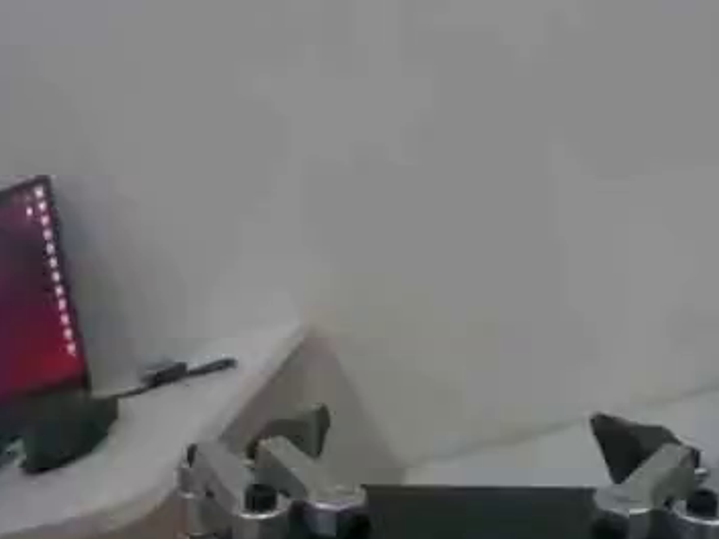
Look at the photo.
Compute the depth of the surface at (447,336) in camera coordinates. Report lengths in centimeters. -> 74.8 centimeters from the camera.
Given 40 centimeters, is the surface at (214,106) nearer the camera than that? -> No.
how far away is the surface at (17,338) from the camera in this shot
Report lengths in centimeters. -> About 83.0 centimeters from the camera.
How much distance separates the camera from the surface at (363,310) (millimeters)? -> Depth: 766 millimeters.
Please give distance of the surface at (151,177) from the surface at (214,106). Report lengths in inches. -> They're about 4.5 inches apart.
